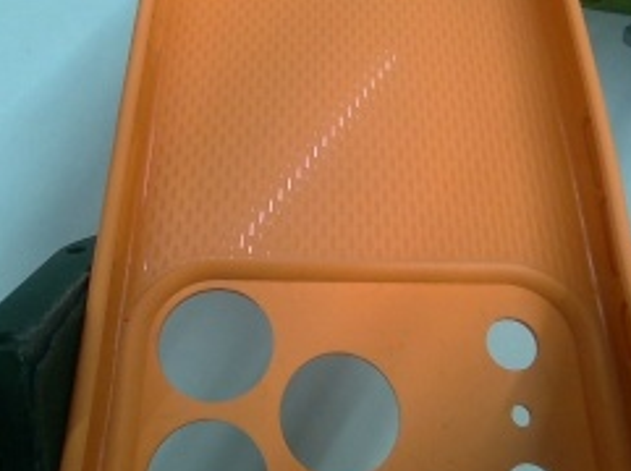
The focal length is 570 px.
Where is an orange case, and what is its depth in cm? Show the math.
Pixel: (365, 176)
Opposite edges: (102, 225), (628, 227)
Apparent span = sqrt((628 - 102)^2 + (227 - 225)^2) = 526 px
Actual span ≈ 7.4 cm
Distance = focal length * actual span / apparent span = 570 * 7.4 / 526 = 8.0 cm
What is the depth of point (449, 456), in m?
0.07
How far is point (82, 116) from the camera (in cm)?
18.1
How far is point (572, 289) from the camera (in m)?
0.08
